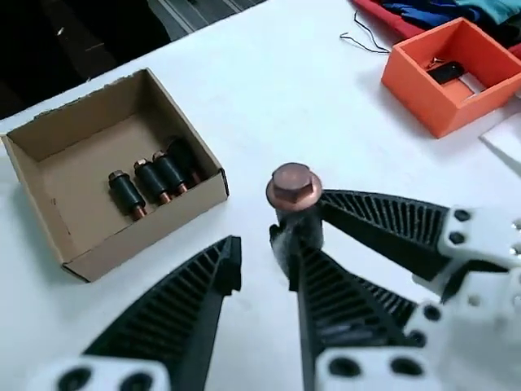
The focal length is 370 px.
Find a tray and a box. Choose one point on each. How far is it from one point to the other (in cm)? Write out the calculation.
Tray: pixel (423, 90), depth ~ 39.0 cm
Box: pixel (57, 167), depth ~ 40.1 cm
Offset in the image plane ~ 40.1 cm
Depth offset = 40.1 - 39.0 = 1.1 cm
Distance = sqrt(offset in the image plane**2 + depth offset**2) = sqrt(40.1**2 + 1.1**2) = 40.1 cm
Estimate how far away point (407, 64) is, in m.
0.395
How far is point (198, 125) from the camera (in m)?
0.425
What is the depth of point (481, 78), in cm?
43.0
